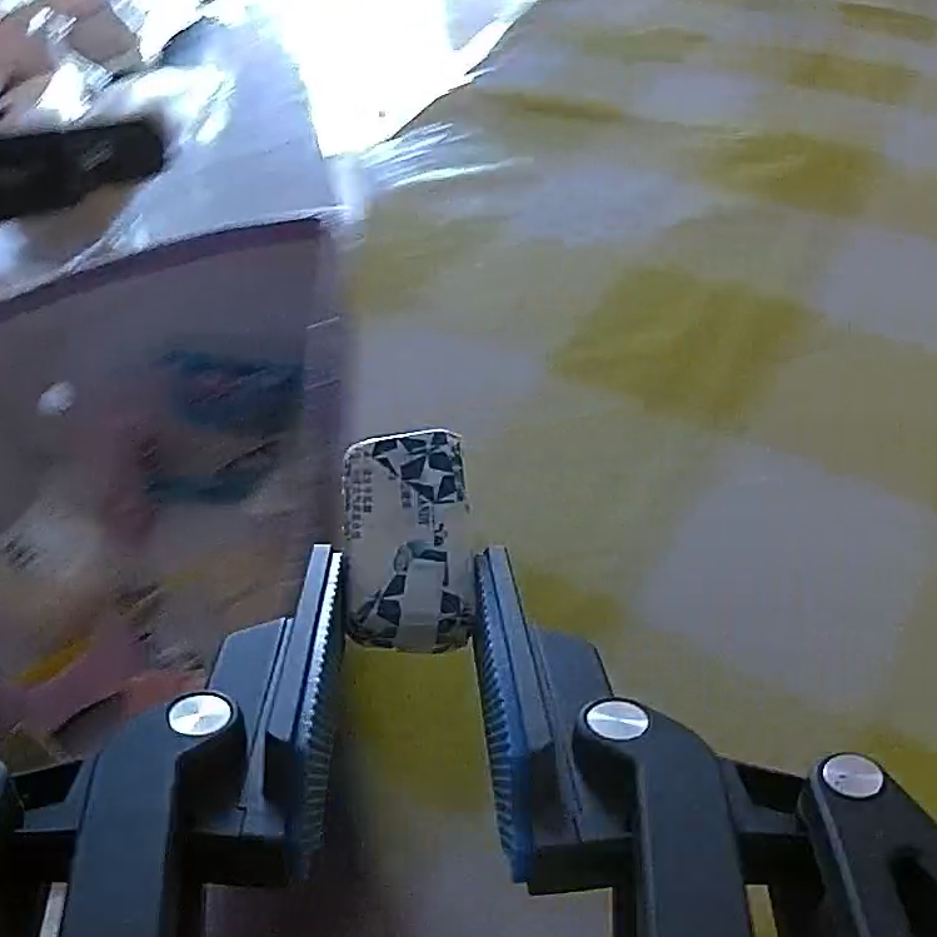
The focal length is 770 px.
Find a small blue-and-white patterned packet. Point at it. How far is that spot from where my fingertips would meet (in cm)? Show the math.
Where the fingertips would meet: at (416, 594), depth: about 12.9 cm
Small blue-and-white patterned packet: at (405, 528), depth: about 12.1 cm
Ahead = object depth - fingertip depth = 12.1 - 12.9 = -0.8 cm
Right of the fingertips: about -0.2 cm
Down from the fingertips: about -1.3 cm
Total distance = sqrt(ahead^2 + right^2 + down^2) = sqrt((-0.8)^2 + (-0.2)^2 + (-1.3)^2) = 1.5 cm
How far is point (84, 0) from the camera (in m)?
2.791
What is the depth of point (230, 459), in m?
0.371
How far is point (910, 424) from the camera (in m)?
0.170
